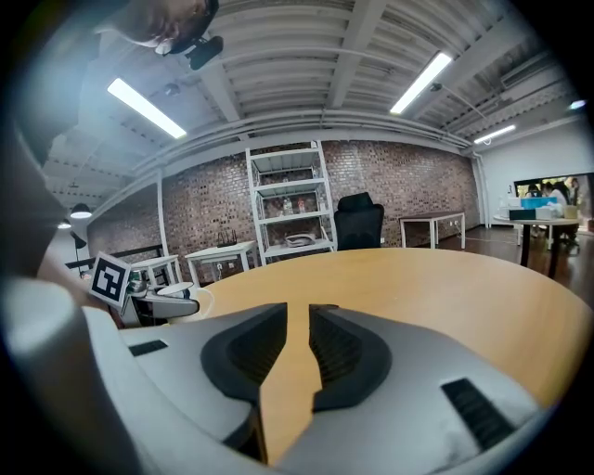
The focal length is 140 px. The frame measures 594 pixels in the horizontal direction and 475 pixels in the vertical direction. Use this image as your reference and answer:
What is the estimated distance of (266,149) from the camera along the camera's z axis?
90.00 inches

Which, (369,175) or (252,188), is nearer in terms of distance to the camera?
(252,188)

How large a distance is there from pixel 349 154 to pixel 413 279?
264.4 centimetres

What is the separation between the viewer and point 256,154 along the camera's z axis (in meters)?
2.296

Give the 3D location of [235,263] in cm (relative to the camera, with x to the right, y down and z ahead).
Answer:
(-109.6, 47.8, 231.6)

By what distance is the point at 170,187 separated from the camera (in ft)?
7.376

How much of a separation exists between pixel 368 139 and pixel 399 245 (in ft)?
7.161

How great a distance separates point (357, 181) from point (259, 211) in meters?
1.797

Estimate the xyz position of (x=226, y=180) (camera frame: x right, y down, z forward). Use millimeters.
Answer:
(-1285, -1002, 2291)

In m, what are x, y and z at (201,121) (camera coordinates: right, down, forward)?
(-1.693, -2.009, 1.778)

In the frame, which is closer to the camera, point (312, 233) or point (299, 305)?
point (299, 305)

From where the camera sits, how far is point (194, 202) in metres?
2.301

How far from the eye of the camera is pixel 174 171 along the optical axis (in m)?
2.211

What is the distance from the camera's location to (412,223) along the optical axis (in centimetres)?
246.0

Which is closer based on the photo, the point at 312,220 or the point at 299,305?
the point at 299,305

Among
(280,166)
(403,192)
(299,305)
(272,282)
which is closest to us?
(299,305)

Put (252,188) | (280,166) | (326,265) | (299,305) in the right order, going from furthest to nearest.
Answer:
(280,166) → (252,188) → (326,265) → (299,305)

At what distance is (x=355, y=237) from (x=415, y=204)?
233.0 cm

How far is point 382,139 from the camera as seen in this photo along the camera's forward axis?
225.9 centimetres

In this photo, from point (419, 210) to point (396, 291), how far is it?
329.0 centimetres

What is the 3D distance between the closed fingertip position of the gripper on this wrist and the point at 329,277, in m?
0.354

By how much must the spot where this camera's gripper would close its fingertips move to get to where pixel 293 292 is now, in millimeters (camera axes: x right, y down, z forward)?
(-5, 109, 277)

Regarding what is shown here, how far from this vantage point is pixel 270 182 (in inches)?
90.23

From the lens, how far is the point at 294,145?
2281 mm

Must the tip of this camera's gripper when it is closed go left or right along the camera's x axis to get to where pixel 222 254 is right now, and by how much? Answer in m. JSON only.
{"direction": "left", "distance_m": 0.869}

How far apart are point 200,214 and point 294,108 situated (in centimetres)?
260.4

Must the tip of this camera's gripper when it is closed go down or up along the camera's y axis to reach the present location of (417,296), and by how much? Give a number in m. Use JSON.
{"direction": "down", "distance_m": 0.077}
